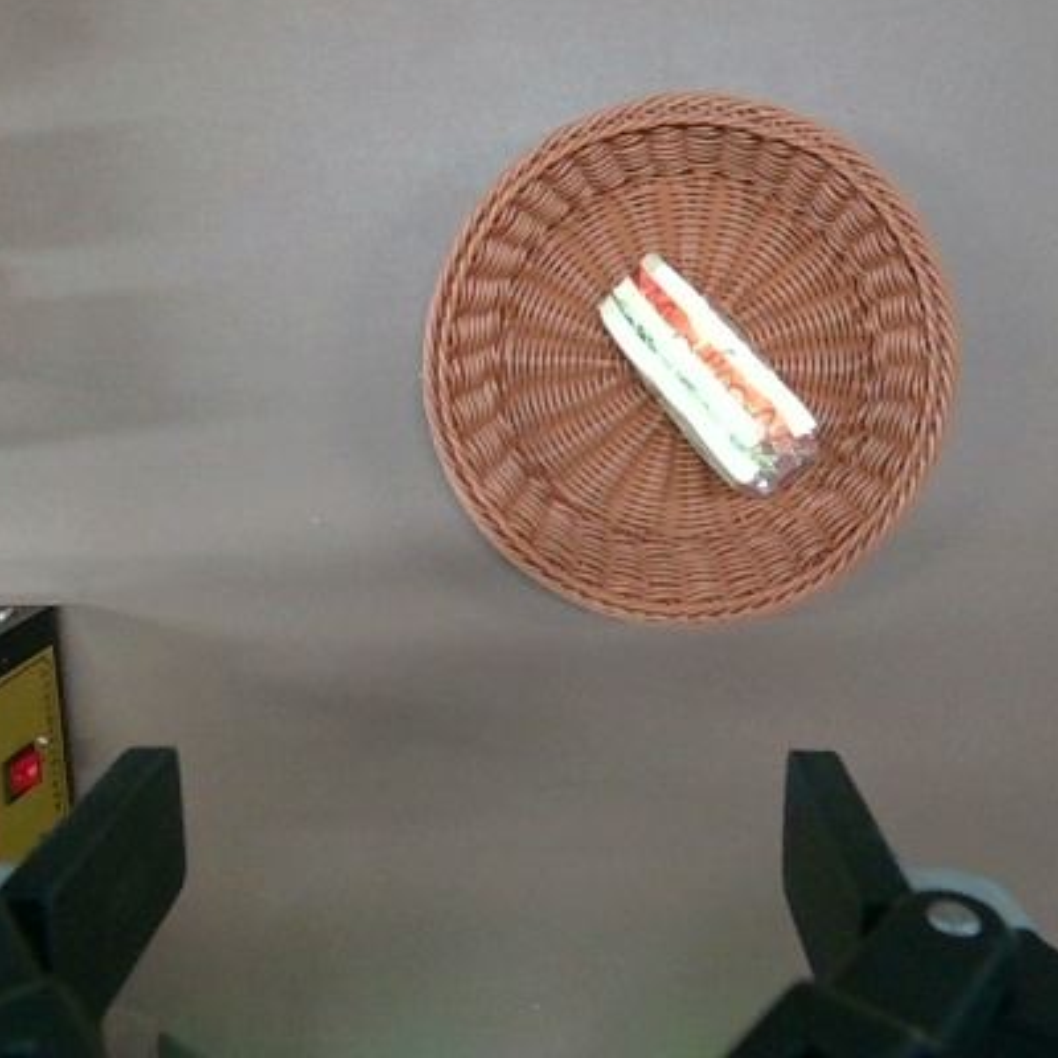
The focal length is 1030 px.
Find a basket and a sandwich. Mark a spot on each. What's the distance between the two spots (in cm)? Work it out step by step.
Basket: pixel (509, 453), depth ~ 60.7 cm
Sandwich: pixel (707, 376), depth ~ 52.2 cm
Gap in the image plane ~ 11.3 cm
Depth gap = 60.7 - 52.2 = 8.5 cm
Total distance = sqrt(gap in the image plane**2 + depth gap**2) = sqrt(11.3**2 + 8.5**2) = 14.1 cm
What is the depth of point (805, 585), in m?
0.574
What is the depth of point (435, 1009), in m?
0.675
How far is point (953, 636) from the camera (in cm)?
63.5
